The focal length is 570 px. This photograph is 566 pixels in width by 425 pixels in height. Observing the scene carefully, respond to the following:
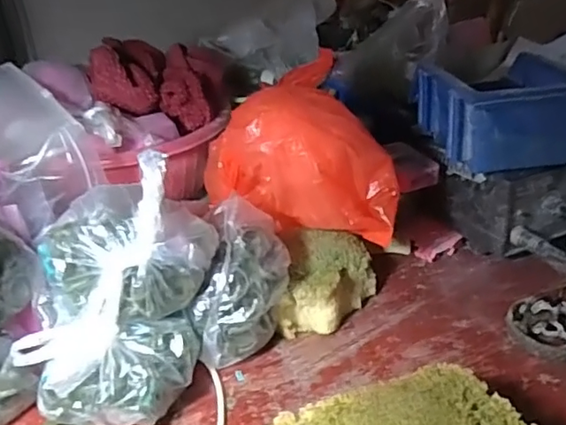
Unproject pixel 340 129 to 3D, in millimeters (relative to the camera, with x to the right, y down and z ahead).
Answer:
(47, -68, 463)

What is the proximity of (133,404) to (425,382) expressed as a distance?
18.5 centimetres

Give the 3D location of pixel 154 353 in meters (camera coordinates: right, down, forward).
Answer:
(-0.086, 0.095, 0.386)

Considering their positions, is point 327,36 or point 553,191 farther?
point 327,36

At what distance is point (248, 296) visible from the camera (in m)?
0.421

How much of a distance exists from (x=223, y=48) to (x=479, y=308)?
18.57 inches

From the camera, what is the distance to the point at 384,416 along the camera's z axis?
1.060 ft

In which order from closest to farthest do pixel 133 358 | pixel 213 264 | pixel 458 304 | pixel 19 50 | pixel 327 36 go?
pixel 133 358 → pixel 213 264 → pixel 458 304 → pixel 327 36 → pixel 19 50

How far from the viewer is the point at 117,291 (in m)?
0.386

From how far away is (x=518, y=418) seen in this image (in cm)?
32.1

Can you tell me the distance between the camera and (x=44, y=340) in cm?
38.1

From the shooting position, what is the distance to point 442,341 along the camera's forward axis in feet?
1.456

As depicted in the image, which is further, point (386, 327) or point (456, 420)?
point (386, 327)

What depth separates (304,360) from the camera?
0.433 meters

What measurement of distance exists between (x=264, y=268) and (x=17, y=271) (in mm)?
171

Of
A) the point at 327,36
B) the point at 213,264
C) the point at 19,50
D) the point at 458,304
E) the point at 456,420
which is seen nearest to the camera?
the point at 456,420

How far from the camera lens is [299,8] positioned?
793mm

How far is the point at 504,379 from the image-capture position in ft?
1.336

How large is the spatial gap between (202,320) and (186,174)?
0.736 feet

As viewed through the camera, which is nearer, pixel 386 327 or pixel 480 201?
pixel 386 327

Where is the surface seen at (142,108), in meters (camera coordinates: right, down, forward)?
(-0.142, -0.105, 0.584)

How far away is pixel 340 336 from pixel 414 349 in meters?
0.059

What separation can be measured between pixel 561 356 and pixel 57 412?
355 mm
